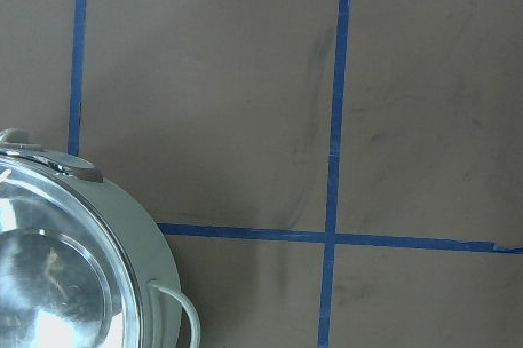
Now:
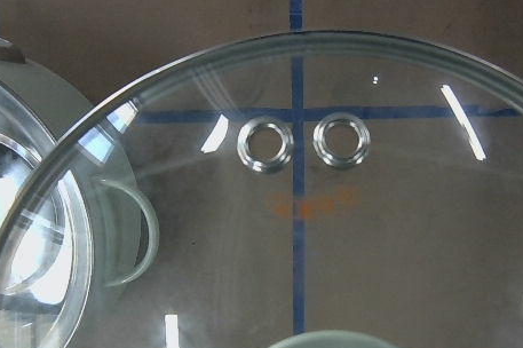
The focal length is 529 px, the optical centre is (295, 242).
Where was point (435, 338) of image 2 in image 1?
out of view
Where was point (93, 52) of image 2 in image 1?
[158, 174]
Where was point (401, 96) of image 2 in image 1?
[423, 230]
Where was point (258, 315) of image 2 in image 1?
out of view
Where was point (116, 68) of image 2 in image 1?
[175, 188]
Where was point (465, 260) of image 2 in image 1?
out of view
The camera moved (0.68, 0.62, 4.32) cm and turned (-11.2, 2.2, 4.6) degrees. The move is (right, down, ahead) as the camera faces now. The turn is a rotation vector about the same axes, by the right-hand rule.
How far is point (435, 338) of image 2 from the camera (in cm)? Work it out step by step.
Same point in image 1: out of view, so can't triangulate
Depth ≈ 49.7 cm
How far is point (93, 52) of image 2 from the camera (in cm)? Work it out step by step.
Same point in image 1: (158, 174)
Lens distortion: small
Corrected for the turn = (158, 174) rotated by (11.2, -2.2, -4.6) degrees = (120, 76)
Parallax in x = 120 - 93 = 27 px
Pixels from centre = 120 - 295 = -175 px
Depth = (focal length * move right - pixels from centre * move ahead) / parallax = (529 * 0.68 - (-175) * 4.32) / 27 = (359.72 - (-756)) / 27 = 1115.72 / 27 = 41.3 cm
